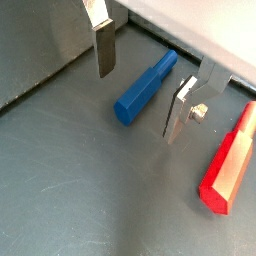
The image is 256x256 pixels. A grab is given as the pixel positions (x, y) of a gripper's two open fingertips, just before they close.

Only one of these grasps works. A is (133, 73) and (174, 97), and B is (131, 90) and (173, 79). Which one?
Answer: A

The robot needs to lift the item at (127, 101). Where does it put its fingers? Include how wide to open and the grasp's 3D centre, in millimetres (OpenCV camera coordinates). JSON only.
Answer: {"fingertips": [[125, 89], [155, 114]], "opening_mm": 41, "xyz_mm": [16, -22, 169]}

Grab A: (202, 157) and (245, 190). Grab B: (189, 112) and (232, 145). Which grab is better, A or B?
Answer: A

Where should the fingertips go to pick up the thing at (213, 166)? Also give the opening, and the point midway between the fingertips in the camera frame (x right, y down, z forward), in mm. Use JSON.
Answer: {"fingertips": [[199, 152], [250, 197]], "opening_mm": 44, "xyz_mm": [84, 28, 132]}

